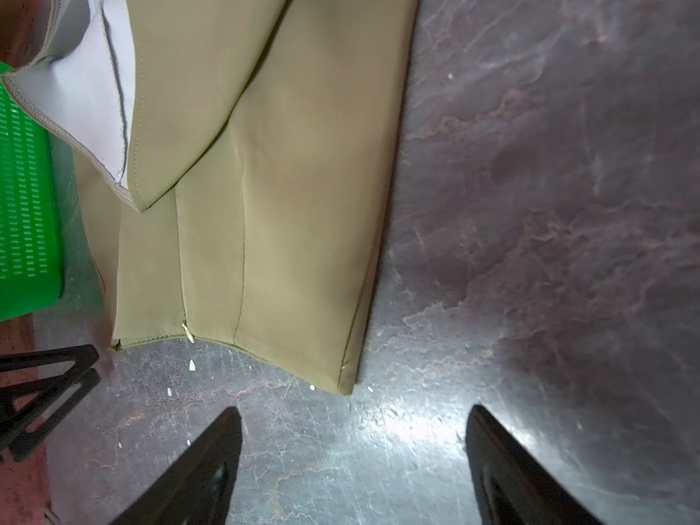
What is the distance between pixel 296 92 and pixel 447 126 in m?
0.084

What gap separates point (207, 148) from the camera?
0.639ft

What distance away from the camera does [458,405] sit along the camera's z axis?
0.125m

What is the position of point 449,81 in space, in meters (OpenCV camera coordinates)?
(0.040, -0.069, 0.118)

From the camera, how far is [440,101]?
4.75 inches

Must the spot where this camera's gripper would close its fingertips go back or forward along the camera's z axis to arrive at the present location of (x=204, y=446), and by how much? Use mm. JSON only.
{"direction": "back", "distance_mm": 18}

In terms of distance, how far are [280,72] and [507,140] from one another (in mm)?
123

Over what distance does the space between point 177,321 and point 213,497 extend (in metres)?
0.172

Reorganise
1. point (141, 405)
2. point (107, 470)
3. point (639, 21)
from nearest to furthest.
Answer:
point (639, 21) → point (141, 405) → point (107, 470)

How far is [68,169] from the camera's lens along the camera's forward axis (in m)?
0.375

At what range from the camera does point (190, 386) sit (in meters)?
0.242

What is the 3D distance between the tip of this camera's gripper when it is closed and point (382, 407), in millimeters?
56

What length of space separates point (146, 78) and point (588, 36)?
22.1 cm

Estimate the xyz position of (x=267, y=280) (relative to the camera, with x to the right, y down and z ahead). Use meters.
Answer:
(-0.047, 0.009, 0.170)

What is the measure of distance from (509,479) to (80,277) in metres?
0.487

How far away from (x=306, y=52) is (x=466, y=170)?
102 mm

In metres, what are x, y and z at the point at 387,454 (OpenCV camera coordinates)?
(0.019, 0.087, 0.146)

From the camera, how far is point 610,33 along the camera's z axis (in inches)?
3.59

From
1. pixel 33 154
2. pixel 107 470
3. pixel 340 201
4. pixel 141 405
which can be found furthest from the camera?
pixel 33 154

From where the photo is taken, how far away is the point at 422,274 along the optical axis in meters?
0.130

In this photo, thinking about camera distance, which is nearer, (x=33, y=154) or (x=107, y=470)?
(x=107, y=470)

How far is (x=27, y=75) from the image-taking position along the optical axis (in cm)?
30.1

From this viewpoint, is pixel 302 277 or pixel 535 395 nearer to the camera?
pixel 535 395

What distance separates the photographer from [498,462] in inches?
2.91

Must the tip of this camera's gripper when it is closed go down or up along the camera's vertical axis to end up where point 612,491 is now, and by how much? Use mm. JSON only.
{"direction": "down", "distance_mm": 23}

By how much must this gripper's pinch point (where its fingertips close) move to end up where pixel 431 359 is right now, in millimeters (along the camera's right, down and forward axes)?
(37, -8, 35)
